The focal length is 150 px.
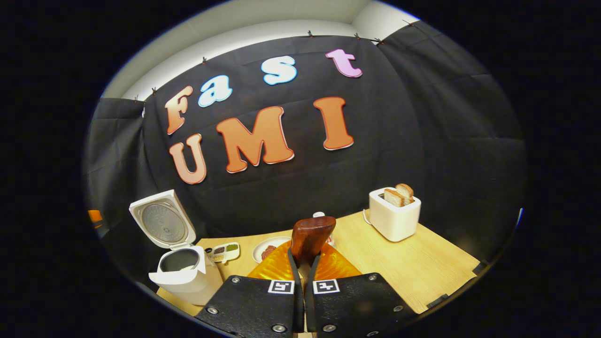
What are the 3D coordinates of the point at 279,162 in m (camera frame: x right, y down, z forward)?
(-0.108, -0.048, 0.726)

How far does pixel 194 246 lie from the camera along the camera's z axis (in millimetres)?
393

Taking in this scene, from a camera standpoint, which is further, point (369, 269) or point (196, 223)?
point (196, 223)

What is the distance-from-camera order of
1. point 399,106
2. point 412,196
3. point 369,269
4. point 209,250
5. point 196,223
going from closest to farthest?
1. point 369,269
2. point 412,196
3. point 209,250
4. point 399,106
5. point 196,223

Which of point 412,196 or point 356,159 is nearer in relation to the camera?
point 412,196

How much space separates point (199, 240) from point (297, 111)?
3.913 ft

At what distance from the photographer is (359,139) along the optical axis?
2.339 feet

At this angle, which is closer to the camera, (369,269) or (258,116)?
(369,269)

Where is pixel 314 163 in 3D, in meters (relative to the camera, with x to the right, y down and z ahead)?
(0.062, -0.046, 0.733)

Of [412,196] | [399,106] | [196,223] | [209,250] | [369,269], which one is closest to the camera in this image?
[369,269]

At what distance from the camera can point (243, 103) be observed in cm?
65.3

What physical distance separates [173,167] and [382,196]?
1.14 metres

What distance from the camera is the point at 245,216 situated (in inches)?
30.76

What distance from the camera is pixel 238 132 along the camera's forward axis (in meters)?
0.68

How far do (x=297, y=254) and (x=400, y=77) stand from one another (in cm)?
110.8

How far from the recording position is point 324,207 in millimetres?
787

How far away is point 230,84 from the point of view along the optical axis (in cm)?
62.6

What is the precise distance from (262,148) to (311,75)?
0.50 metres

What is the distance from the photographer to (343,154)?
72.9cm

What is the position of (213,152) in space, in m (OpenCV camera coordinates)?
(-0.463, -0.114, 0.695)

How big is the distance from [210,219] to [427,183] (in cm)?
136.0

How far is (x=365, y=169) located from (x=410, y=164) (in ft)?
1.03

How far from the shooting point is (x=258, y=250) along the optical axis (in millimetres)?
567
